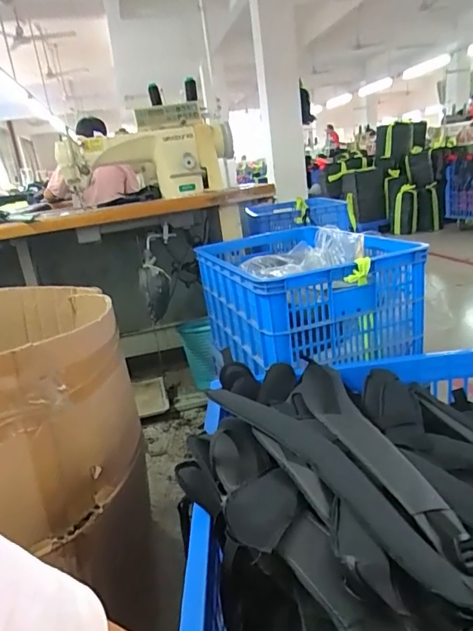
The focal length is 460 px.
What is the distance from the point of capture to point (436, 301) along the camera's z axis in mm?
1712

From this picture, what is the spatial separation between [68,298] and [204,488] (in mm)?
590

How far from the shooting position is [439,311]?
1.723 meters

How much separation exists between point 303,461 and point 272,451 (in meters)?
0.040

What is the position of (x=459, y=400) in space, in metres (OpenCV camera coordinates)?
(0.451, 0.173, 0.921)

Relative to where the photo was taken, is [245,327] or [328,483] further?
[245,327]

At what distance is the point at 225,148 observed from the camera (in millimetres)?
1502

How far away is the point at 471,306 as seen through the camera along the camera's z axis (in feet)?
8.186

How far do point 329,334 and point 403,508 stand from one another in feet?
1.599

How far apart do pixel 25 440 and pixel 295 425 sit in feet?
1.199

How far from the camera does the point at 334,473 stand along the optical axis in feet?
1.794

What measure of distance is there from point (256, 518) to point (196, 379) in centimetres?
129.2

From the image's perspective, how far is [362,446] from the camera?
621mm

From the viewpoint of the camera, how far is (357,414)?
2.233 ft

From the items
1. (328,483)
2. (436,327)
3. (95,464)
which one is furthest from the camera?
(436,327)

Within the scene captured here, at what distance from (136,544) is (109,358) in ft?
1.301

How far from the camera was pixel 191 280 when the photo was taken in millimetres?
1810

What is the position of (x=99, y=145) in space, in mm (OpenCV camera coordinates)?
(-425, -525, 1408)

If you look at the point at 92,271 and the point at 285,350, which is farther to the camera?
the point at 92,271

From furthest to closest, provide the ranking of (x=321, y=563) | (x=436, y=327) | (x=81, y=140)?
(x=436, y=327)
(x=81, y=140)
(x=321, y=563)

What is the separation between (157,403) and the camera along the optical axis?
1632 mm

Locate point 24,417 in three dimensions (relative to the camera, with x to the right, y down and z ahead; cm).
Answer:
(-26.8, 12.9, 57.5)
